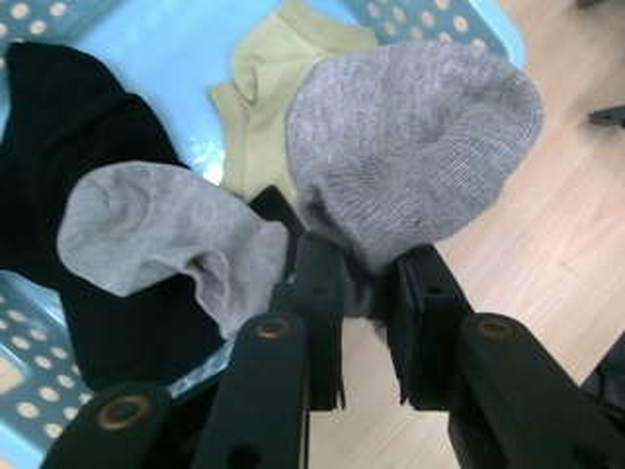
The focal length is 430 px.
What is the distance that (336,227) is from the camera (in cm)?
10.2

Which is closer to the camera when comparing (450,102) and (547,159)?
(450,102)

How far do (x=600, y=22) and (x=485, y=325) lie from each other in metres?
0.339

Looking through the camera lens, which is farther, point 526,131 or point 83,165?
point 83,165

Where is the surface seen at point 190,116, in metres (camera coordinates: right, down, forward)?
(-0.075, -0.073, 0.264)

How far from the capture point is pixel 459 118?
10.2cm

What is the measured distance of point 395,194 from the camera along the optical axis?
0.095 meters

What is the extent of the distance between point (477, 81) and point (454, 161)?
25 millimetres

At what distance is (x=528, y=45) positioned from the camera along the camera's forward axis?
0.295 meters

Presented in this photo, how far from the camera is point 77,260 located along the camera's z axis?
233 millimetres

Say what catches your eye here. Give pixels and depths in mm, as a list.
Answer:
- black sock (32,159): 238 mm
- pale yellow-green sock (266,92): 247 mm
- grey sock (415,147): 102 mm

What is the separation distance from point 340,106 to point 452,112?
0.028 metres

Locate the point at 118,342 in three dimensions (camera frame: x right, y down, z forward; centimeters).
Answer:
(-10.8, 6.0, 23.7)

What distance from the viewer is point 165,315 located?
9.88 inches

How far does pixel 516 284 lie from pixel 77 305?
0.915 feet

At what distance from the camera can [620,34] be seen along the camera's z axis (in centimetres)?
30.5

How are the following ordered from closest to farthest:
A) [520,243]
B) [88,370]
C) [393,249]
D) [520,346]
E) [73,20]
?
[520,346] → [393,249] → [88,370] → [73,20] → [520,243]

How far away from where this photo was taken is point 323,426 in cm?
27.6
